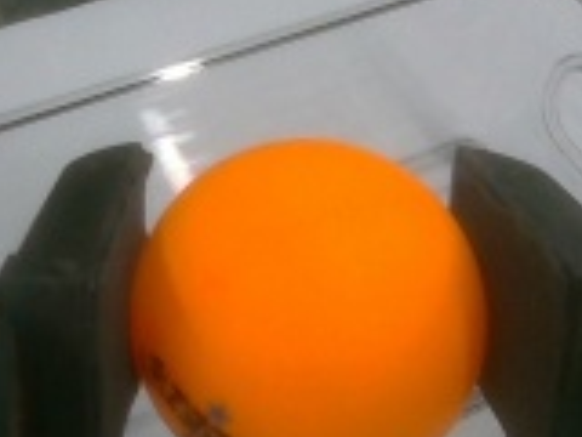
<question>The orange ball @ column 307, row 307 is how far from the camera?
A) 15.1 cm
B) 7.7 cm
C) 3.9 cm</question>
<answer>B</answer>
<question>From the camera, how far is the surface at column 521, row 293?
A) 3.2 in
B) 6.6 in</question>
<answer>A</answer>
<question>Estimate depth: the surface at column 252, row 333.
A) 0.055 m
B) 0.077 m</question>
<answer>B</answer>
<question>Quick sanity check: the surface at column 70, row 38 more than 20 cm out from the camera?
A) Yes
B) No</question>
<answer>A</answer>
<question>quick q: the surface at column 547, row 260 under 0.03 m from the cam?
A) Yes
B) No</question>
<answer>B</answer>
